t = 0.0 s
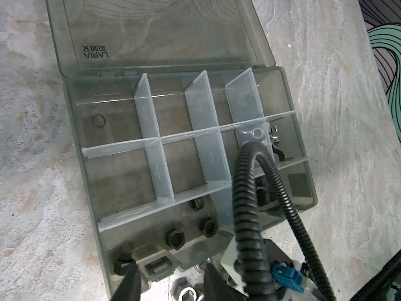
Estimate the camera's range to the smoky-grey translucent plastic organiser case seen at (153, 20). 28.2 cm
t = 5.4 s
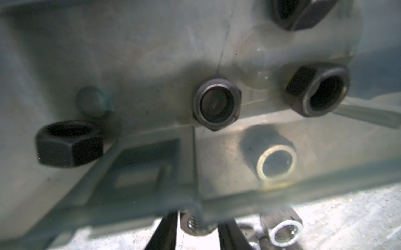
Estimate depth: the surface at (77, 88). 6.5 cm
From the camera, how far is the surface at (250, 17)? 6.2 cm
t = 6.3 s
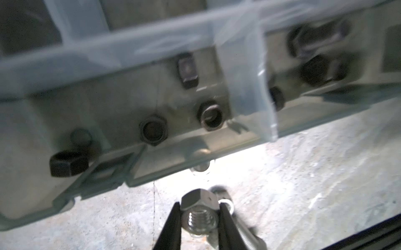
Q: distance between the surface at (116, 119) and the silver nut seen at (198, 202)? 8.7 cm
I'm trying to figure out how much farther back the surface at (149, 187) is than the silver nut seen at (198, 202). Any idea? 5.2 cm
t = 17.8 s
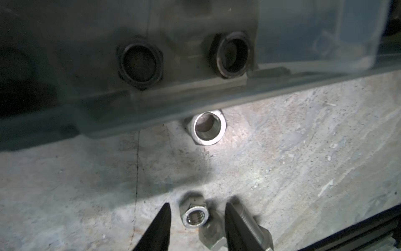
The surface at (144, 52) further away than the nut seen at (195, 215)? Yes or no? no
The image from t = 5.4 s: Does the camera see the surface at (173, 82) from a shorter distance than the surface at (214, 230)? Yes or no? yes
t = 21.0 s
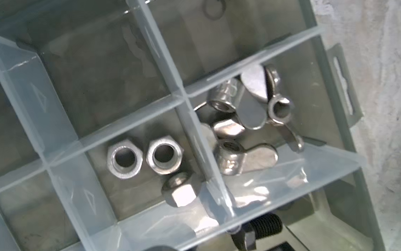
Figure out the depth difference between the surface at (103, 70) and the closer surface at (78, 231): 4.5 cm
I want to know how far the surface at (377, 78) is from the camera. 20.1 cm
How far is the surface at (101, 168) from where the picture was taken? 16.1 cm
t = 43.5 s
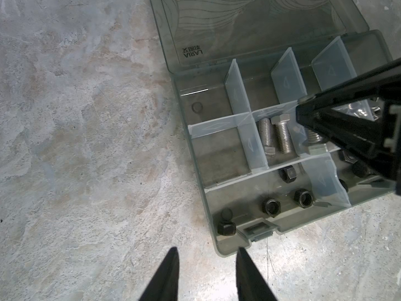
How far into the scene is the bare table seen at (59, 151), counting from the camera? 24.3 cm
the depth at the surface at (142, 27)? 27.8 cm
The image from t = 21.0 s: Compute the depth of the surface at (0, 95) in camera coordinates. 14.0 cm
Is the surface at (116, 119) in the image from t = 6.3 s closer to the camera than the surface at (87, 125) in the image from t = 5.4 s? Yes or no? no
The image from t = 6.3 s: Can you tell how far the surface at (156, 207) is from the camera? 14.0 cm
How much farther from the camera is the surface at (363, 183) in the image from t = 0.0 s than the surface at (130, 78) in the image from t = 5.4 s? 41.3 cm
